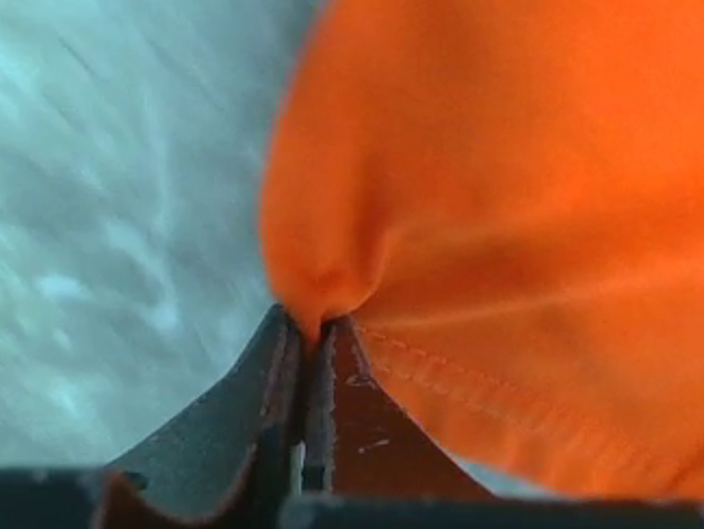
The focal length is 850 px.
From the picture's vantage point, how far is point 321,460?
3.30 inches

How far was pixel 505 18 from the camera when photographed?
4.77 inches

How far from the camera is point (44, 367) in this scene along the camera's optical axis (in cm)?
16.0

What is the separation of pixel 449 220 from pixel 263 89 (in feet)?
0.123

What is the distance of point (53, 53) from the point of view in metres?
0.124

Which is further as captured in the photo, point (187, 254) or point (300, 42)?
point (187, 254)

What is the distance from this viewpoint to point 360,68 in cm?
12.6

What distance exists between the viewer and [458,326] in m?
0.155

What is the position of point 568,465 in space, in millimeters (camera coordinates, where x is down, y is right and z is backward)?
(41, 44, -175)

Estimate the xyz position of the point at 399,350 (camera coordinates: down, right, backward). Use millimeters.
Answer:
(16, 9, -159)

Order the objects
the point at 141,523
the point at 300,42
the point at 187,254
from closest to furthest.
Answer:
the point at 141,523, the point at 300,42, the point at 187,254

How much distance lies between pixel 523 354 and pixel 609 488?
42 millimetres

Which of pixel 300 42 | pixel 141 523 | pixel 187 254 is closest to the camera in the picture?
pixel 141 523

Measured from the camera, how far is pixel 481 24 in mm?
122

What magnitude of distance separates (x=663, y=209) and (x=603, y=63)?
28mm

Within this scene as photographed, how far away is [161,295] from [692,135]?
0.303 ft

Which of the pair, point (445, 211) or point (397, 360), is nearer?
point (445, 211)

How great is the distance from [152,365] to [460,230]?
6.3cm

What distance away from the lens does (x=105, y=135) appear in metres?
0.132

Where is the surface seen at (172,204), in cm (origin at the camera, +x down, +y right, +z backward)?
(-1.0, -3.0, -13.9)

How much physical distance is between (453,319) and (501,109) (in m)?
0.041

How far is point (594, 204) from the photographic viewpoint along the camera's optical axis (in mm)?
139

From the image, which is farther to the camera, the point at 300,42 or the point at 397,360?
the point at 397,360
